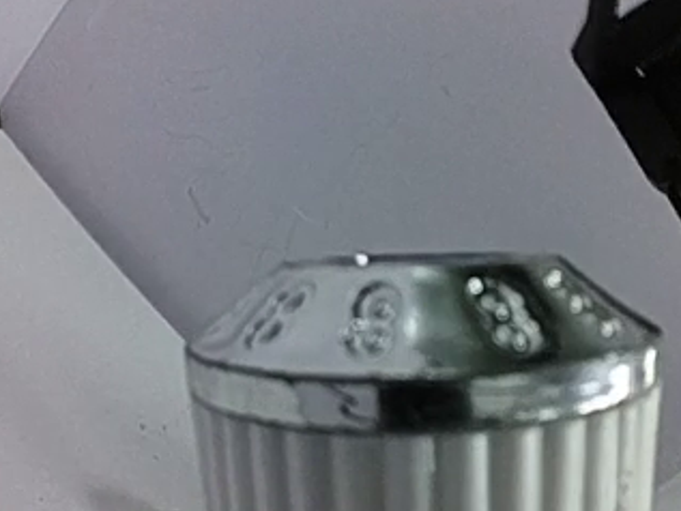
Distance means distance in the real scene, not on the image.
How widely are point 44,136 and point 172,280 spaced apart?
0.813ft

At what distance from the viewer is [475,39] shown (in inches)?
26.89

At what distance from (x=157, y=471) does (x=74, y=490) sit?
9.5 centimetres

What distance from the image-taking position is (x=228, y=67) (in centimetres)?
76.4

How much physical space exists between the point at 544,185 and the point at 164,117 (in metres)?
0.418

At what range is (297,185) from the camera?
75.9 cm

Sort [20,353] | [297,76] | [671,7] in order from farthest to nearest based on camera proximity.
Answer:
[297,76] > [20,353] > [671,7]

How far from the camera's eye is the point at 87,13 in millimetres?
808

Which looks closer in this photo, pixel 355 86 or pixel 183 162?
pixel 355 86

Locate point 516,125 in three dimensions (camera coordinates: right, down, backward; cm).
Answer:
(16.9, -12.6, -68.4)

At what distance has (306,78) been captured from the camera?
74.0 centimetres

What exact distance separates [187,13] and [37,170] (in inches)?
10.85

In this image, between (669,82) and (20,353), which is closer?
(669,82)

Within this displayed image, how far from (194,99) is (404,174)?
0.248m

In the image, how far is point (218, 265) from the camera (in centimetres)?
79.6

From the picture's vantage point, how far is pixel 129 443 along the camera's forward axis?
60.9cm

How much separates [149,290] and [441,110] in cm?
38.7

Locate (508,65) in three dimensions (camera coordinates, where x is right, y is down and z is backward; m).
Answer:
(0.159, -0.184, -0.677)

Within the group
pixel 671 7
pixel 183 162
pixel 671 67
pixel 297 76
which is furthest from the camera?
pixel 183 162

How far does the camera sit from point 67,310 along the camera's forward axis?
0.682 m

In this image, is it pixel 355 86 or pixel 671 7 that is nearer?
pixel 671 7

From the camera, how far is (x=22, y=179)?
0.788 meters

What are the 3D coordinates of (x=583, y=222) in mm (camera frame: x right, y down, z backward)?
(233, -32, -677)
